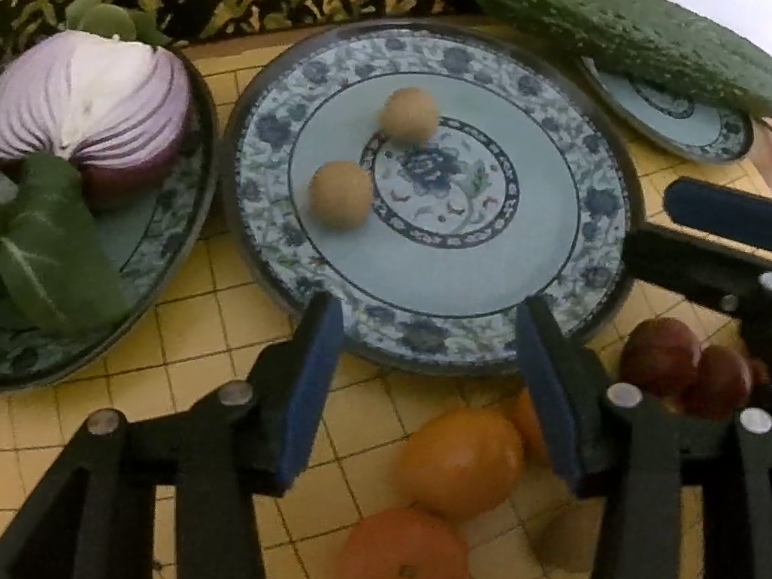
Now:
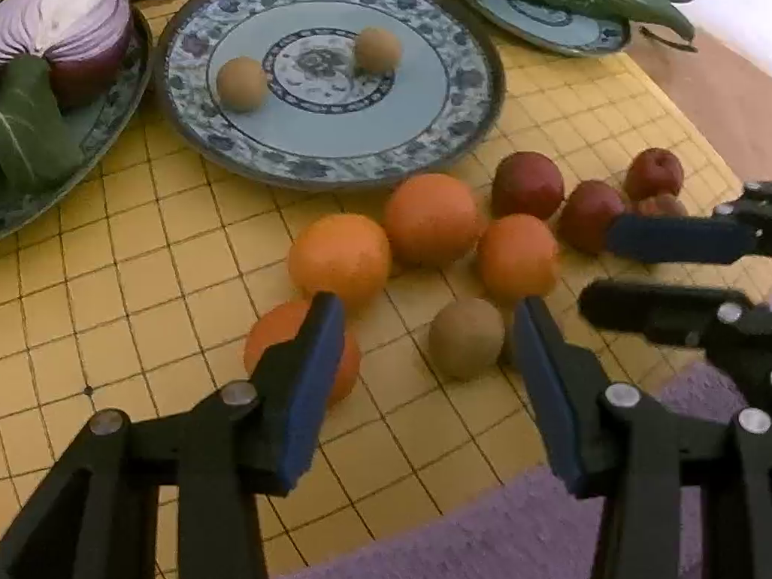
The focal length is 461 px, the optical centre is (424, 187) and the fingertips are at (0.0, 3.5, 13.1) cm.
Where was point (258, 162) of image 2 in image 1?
[362, 324]
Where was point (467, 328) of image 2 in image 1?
[585, 527]
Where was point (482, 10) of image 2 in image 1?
[608, 98]
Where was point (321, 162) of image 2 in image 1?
[437, 322]
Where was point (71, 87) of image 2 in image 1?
[111, 195]
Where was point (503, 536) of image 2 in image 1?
out of view
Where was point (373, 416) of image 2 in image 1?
out of view
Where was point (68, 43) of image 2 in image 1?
[105, 139]
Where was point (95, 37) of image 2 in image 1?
[142, 133]
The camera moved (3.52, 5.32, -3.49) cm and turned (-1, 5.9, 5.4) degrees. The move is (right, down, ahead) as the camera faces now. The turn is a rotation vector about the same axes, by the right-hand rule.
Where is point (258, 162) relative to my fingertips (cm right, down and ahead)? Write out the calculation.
Match in image 1: (362, 324)
Lens distortion: small
Corrected for the turn = (362, 324) rotated by (1, -5.9, -5.4) degrees = (326, 325)
Disparity in y = 325 - 162 = 163 px
Pixels from centre = 325 - 187 = 138 px
Depth = (focal length * move down - pixels from centre * move ahead) / disparity = (461 * 5.32 - 138 * (-3.49)) / 163 = (2452.52 - (-481.62)) / 163 = 2934.14 / 163 = 18.0 cm
Right of the camera ≈ -6.8 cm
Down from the camera ≈ -1.1 cm
Offset = (right, down, depth) - fingertips = (-6.8, -1.1, 18.0) - (0.0, 3.5, 13.1) = (-6.8, -4.6, 4.9) cm
Between the fingers? no
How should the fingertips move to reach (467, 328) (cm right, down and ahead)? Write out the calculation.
Match in image 1: (585, 527)
Lens distortion: too large to triangulate
Depth by eye ≈ 14.4 cm
Right of the camera = (x - centre x) * depth / focal length = (467 - 424) * 14.4 / 461 = 1.3 cm
Down from the camera = (y - centre y) * depth / focal length = (328 - 187) * 14.4 / 461 = 4.4 cm
Offset = (right, down, depth) - fingertips = (1.3, 4.4, 14.4) - (0.0, 3.5, 13.1) = (1.3, 0.9, 1.3) cm
Between the fingers? maybe
